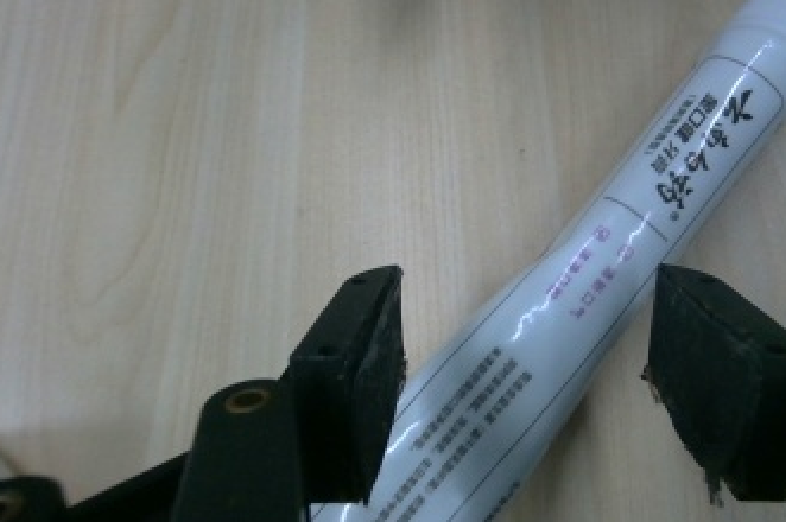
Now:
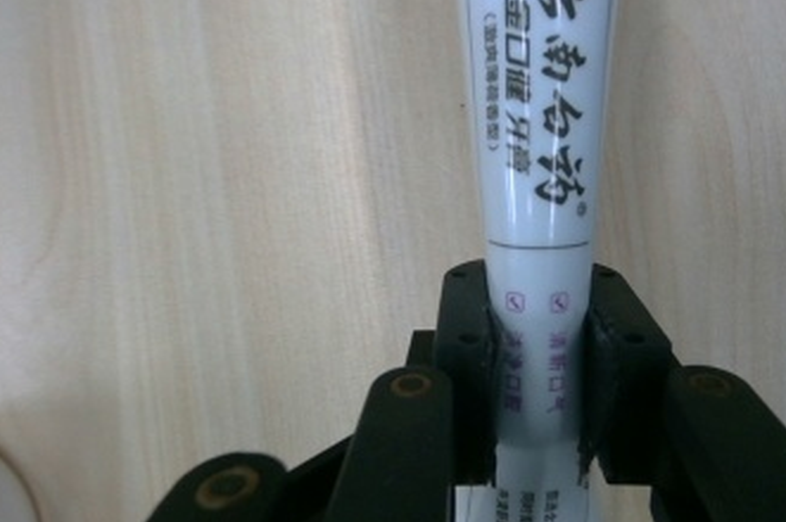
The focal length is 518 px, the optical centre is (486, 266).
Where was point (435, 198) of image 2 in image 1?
[492, 230]
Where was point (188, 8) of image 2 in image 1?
[293, 77]
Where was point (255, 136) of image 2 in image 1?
[331, 175]
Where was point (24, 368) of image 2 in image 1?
[71, 384]
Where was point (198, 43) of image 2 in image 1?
[296, 102]
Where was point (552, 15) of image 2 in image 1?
moved
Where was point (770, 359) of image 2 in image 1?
out of view
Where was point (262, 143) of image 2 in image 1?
[337, 181]
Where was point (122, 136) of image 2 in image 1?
[216, 174]
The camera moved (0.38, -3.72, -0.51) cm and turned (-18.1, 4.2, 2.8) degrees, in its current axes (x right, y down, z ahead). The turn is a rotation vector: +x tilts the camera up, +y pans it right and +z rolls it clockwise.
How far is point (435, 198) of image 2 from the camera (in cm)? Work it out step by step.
Match in image 1: (492, 230)
Lens distortion: small
With the camera's turn undone = (492, 230) rotated by (18.1, -4.2, -2.8) degrees = (447, 56)
Disparity in y = 56 - 198 = -142 px
Pixels from centre = 56 - 266 = -210 px
Depth = (focal length * move down - pixels from centre * move ahead) / disparity = (518 * (-3.72) - (-210) * (-0.51)) / (-142) = (-1926.96 - 107.1) / (-142) = -2034.06 / (-142) = 14.3 cm
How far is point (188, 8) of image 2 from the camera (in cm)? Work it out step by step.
Match in image 1: (293, 77)
Lens distortion: small
With the camera's turn undone = (293, 77) rotated by (18.1, -4.2, -2.8) degrees = (189, -139)
Disparity in y = -139 - 8 = -147 px
Pixels from centre = -139 - 266 = -405 px
Depth = (focal length * move down - pixels from centre * move ahead) / disparity = (518 * (-3.72) - (-405) * (-0.51)) / (-147) = (-1926.96 - 206.55) / (-147) = -2133.51 / (-147) = 14.5 cm
